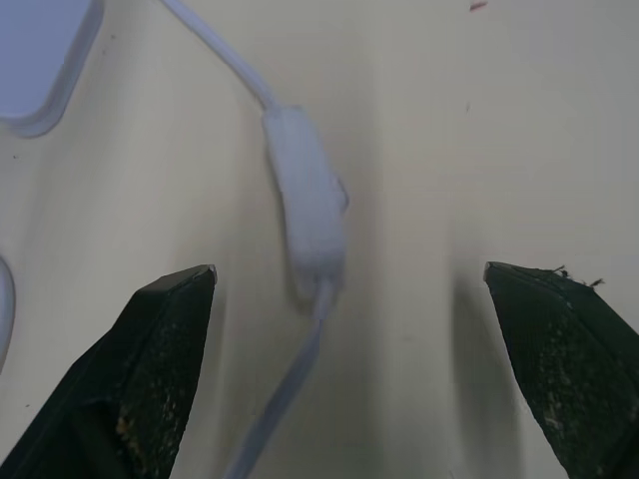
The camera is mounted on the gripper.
**Question:** How far is the spot at pixel (456,388) to the spot at pixel (333,274)? [metres]
**Answer:** 0.046

**Question:** The spot at pixel (456,388) nearer to the lens than the spot at pixel (568,410)?
**Answer:** no

**Question:** For the log: distance between the spot at pixel (173,220) and the switch at (307,209)? [metres]
**Answer:** 0.047

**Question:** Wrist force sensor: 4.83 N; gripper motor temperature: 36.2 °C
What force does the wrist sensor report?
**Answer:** 4.83 N

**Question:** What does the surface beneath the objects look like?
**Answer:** A pale, off-white flat surface

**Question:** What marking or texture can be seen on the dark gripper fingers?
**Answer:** Worn, speckled patches

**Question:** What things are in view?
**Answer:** A white cable with an inline switch, parts of two pale objects at the left edge, and two dark gripper fingers.

**Question:** Of the spot at pixel (333,274) and the spot at pixel (103,58), which one is farther from the camera?
**Answer:** spot at pixel (103,58)

